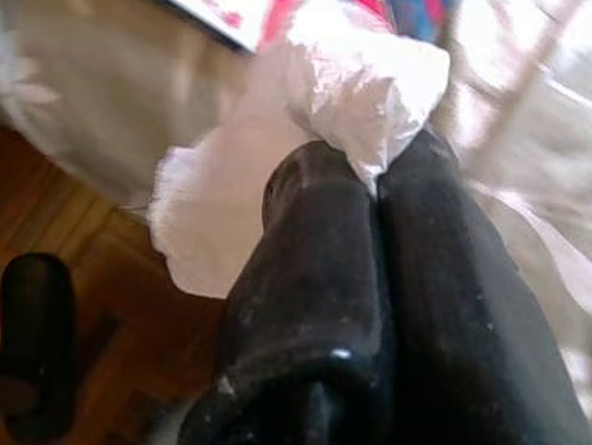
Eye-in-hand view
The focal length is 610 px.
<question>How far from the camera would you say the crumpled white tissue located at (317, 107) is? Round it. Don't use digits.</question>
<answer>nine centimetres</answer>
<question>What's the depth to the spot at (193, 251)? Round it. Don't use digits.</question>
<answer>eleven centimetres</answer>
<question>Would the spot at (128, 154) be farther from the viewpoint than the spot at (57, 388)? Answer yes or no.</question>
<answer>no</answer>
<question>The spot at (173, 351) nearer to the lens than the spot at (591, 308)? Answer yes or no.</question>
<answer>no</answer>
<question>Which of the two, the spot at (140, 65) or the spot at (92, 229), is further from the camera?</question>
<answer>the spot at (92, 229)</answer>
